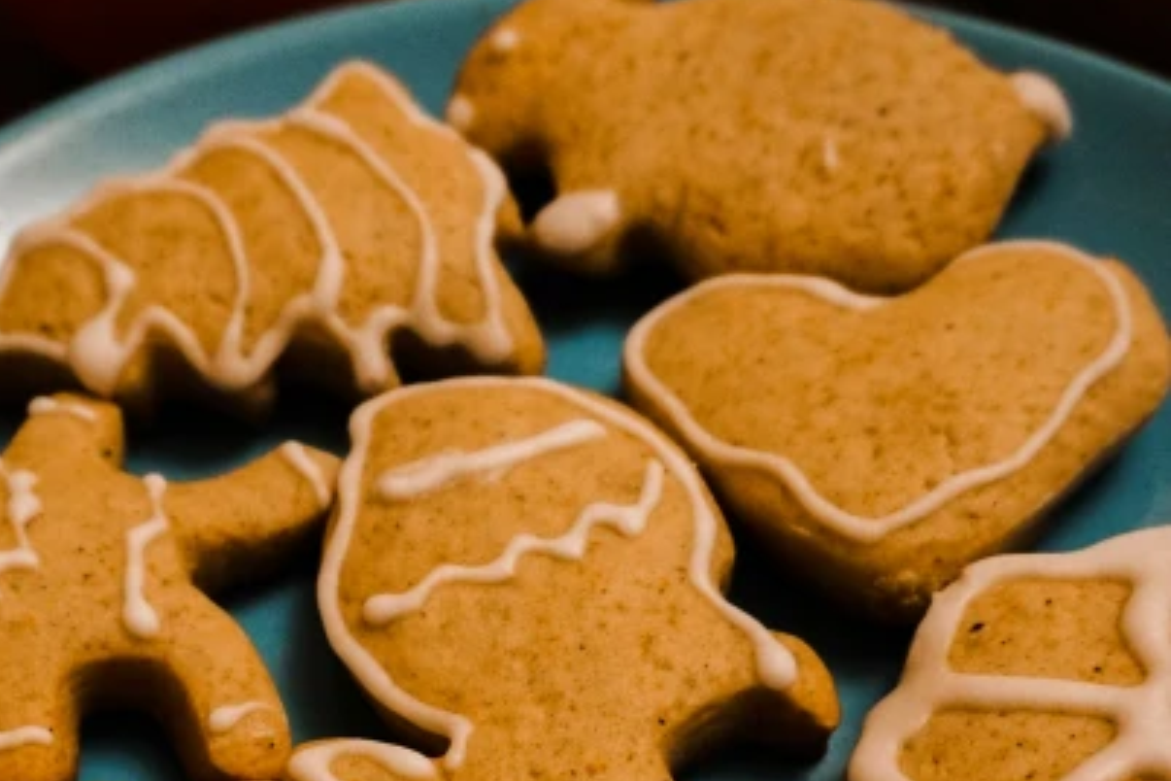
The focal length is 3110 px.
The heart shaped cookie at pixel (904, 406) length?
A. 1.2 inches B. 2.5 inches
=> B
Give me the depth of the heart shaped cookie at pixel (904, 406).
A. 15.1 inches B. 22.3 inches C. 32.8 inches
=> A
